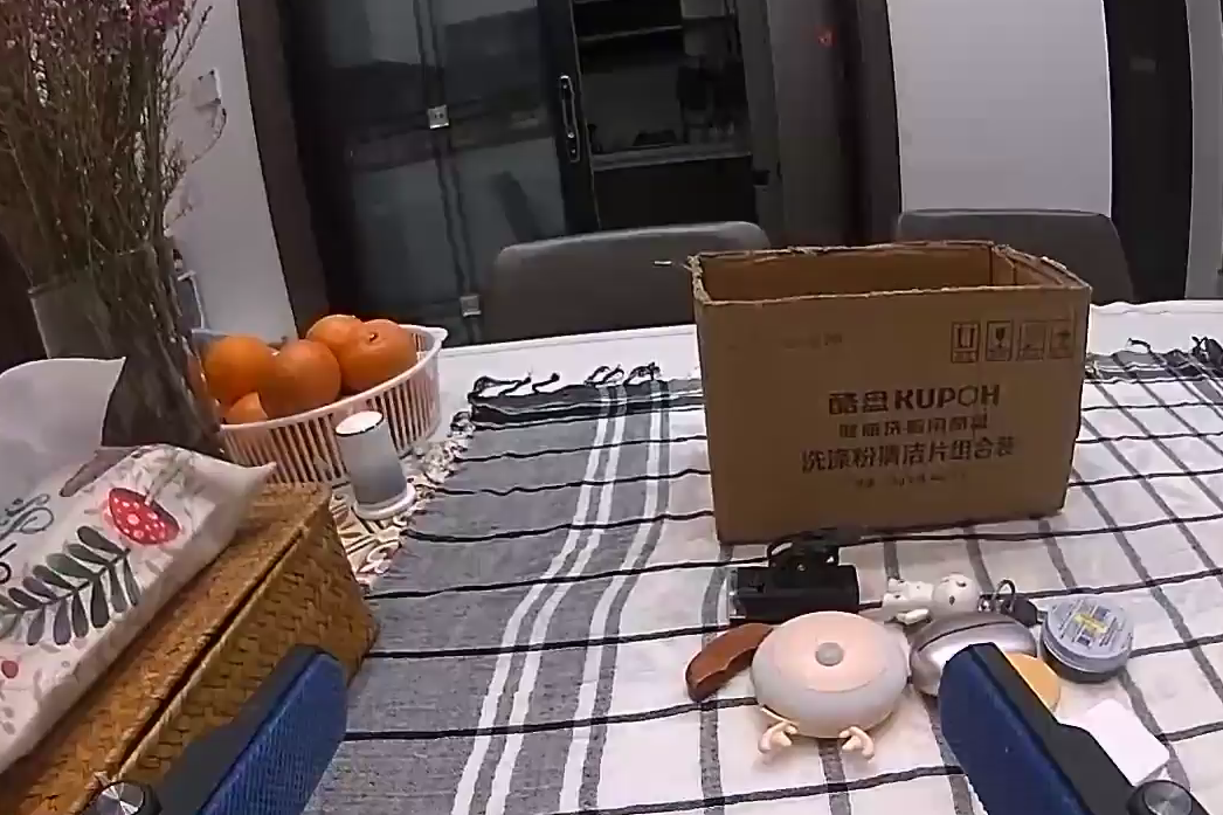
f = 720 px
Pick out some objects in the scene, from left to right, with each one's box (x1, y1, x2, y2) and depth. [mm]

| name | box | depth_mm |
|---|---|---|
| orange fruit | [201, 336, 275, 407] | 599 |
| white plastic fruit basket | [221, 326, 447, 484] | 540 |
| orange fruit | [258, 339, 344, 419] | 523 |
| orange fruit | [304, 313, 364, 358] | 592 |
| white cylindrical container | [337, 410, 414, 520] | 512 |
| orange fruit | [339, 319, 419, 394] | 567 |
| brown wooden comb | [685, 622, 773, 702] | 334 |
| cardboard box | [692, 242, 1091, 543] | 374 |
| black plastic object | [732, 533, 861, 624] | 361 |
| white toy figurine | [752, 612, 910, 758] | 285 |
| white toy figurine | [878, 574, 982, 628] | 343 |
| small round tin | [1041, 595, 1133, 684] | 287 |

